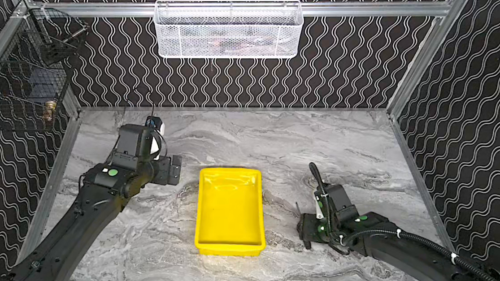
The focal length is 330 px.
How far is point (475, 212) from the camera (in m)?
0.861
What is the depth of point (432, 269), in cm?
49.9
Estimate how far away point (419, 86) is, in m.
1.128
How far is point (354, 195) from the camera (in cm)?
100.9
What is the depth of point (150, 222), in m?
0.953
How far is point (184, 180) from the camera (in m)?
1.038
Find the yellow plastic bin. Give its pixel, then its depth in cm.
(230, 220), 95.7 cm
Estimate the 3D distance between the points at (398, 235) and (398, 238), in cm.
0.7
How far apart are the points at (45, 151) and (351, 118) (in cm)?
105.6
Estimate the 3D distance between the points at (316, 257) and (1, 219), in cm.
82.9
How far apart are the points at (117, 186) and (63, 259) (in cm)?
14.0
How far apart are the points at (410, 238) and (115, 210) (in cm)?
49.6
